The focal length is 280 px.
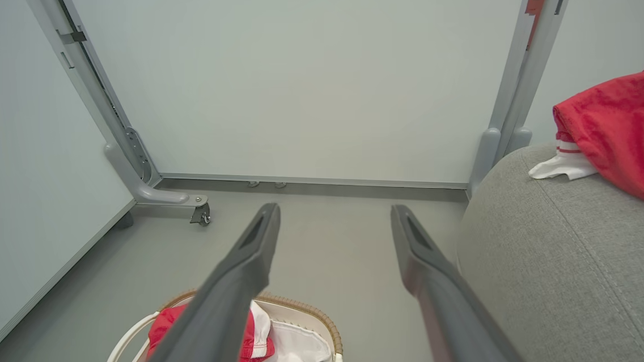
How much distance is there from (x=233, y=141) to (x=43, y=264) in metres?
0.49

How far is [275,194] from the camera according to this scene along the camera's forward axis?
0.88m

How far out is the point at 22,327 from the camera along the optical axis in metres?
0.58

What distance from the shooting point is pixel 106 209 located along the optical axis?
70.4 cm

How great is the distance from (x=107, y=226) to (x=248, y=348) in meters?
0.56

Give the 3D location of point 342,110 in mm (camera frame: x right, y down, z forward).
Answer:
(50, -168, 675)

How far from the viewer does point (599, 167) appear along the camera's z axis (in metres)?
0.28

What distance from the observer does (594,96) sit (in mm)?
288

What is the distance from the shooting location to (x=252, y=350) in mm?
398

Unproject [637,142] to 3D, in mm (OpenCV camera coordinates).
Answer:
(309, -38, 256)

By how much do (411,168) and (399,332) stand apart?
0.40m

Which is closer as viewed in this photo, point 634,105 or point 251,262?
point 251,262

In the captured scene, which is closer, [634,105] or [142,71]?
[634,105]

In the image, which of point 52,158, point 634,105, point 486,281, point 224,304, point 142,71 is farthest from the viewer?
point 142,71

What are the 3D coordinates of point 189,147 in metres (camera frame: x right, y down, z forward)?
(-0.386, -0.097, 0.820)

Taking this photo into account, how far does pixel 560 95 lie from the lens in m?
0.57

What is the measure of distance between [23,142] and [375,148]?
0.74 meters

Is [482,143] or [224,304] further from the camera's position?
[482,143]

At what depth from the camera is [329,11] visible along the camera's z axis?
1.842 feet

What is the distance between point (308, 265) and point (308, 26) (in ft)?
1.72

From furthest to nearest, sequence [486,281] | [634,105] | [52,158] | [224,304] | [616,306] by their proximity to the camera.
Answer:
[52,158], [486,281], [634,105], [616,306], [224,304]

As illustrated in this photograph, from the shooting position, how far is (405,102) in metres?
0.64

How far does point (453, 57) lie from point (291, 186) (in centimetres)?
57.5
